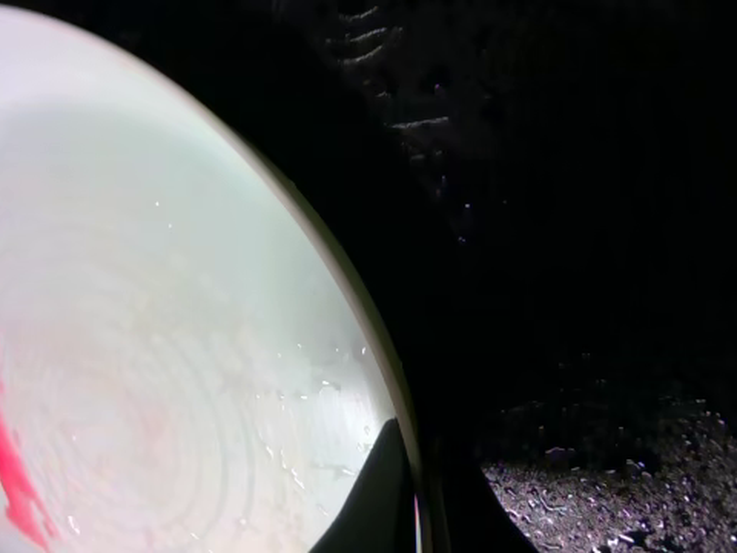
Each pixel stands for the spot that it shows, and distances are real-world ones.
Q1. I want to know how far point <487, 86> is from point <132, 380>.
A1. around 10.4cm

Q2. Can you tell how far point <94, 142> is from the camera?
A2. around 11.5cm

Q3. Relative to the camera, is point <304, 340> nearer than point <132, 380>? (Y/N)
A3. Y

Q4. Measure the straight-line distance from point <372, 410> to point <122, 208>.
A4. around 7.2cm

